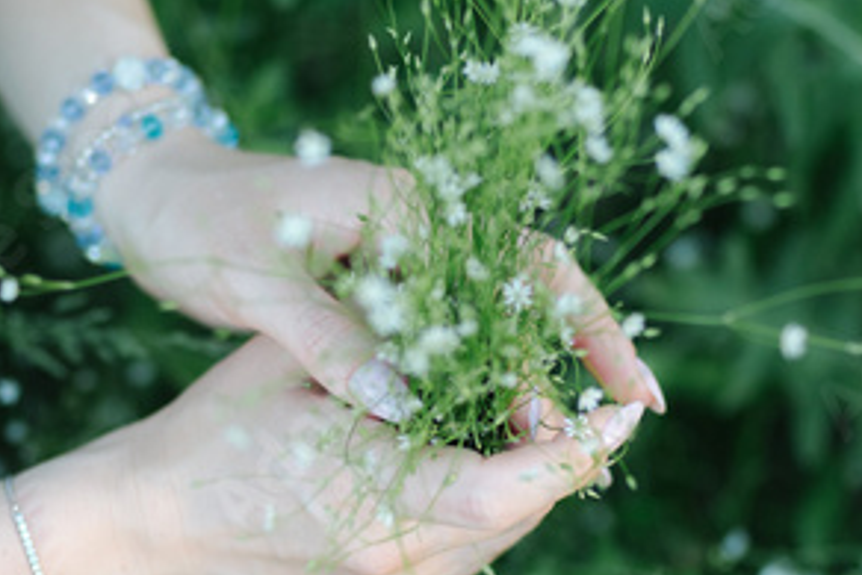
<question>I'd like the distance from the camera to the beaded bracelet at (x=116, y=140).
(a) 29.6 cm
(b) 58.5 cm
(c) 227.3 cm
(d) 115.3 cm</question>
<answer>b</answer>
